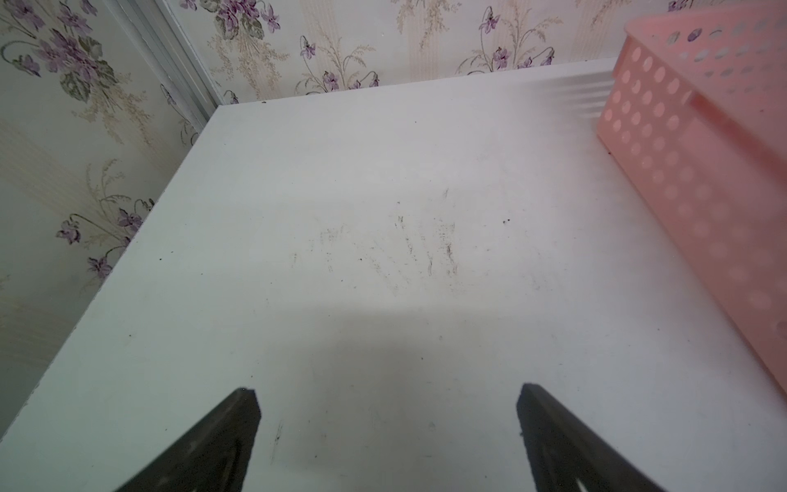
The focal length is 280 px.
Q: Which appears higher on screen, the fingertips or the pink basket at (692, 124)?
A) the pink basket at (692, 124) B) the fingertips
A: A)
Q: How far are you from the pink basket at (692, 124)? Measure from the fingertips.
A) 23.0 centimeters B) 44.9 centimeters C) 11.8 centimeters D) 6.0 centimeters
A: A)
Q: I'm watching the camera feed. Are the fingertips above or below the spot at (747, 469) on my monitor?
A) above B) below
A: A)
